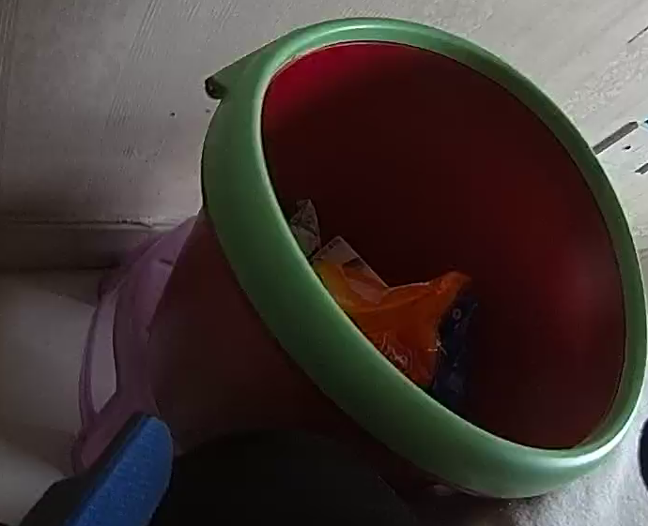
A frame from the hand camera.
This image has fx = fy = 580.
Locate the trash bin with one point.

column 316, row 321

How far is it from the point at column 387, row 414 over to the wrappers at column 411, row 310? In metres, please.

0.142

